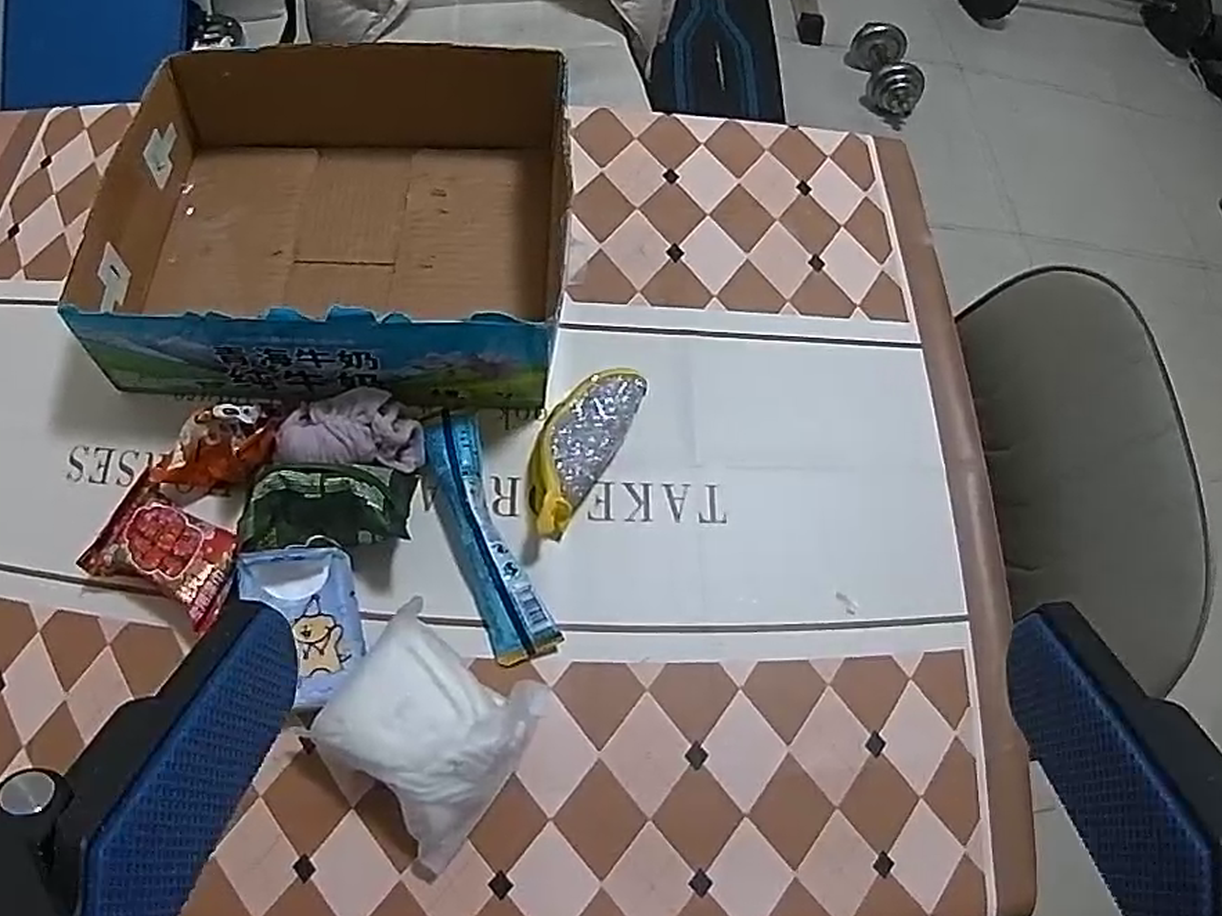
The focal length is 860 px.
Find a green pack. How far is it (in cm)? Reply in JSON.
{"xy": [320, 504], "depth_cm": 46.5}
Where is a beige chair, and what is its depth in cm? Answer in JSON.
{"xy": [1088, 449], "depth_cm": 53.4}
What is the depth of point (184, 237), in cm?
58.8
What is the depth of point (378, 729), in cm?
39.3
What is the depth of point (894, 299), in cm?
65.6
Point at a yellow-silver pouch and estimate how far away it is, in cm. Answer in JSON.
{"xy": [583, 449], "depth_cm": 52.3}
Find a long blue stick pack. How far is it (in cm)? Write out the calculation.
Position in the image: (479, 537)
Edge pixels: (437, 420), (531, 657)
Size in the image = √((531 - 437)² + (657 - 420)²) = 255 px
Real size ≈ 15.5 cm
Depth = focal length · real size / size in the image = 860 · 15.5 / 255 = 52.3 cm
